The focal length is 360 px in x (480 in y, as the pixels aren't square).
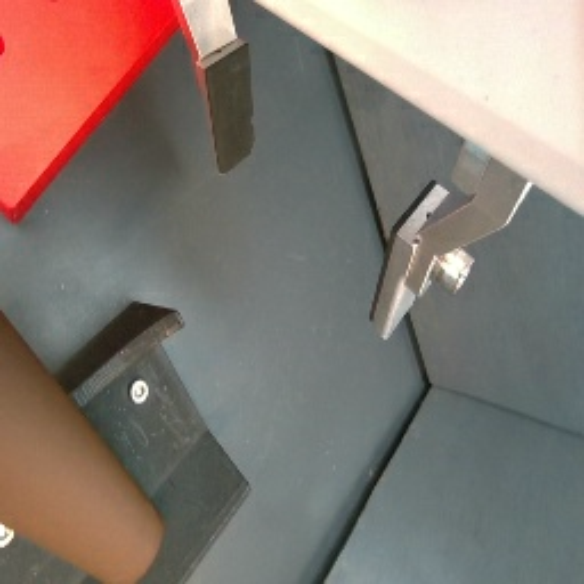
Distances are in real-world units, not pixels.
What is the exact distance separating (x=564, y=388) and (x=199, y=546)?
1.192 feet

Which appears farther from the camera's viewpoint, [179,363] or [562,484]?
[562,484]

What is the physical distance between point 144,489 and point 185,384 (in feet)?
0.167

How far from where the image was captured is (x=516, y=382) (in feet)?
1.176

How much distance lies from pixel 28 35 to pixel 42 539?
144 mm

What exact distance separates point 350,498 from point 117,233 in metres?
0.255

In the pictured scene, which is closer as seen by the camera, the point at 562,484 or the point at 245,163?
the point at 245,163

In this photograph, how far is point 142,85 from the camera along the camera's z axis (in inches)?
8.29

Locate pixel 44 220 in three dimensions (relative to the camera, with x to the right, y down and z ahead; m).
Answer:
(-0.125, -0.028, 0.183)

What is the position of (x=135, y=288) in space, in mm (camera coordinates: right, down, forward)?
(-89, -1, 210)

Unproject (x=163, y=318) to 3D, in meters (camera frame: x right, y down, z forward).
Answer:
(-0.052, 0.008, 0.151)

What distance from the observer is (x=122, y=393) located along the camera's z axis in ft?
0.656

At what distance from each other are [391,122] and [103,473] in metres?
0.278

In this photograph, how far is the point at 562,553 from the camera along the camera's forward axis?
317 millimetres

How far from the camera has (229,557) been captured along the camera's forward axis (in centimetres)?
24.9

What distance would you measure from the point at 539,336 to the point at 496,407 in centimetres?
7.2

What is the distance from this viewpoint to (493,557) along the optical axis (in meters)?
0.309

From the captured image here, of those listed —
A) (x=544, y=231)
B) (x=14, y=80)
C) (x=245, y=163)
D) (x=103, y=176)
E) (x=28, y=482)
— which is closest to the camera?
(x=28, y=482)

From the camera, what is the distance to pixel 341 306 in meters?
0.309

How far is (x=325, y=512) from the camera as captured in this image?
303 mm

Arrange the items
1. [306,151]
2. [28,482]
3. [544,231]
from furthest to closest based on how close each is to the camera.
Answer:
[544,231] > [306,151] > [28,482]

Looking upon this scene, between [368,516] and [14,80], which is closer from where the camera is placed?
[14,80]

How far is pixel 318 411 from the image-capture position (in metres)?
0.296
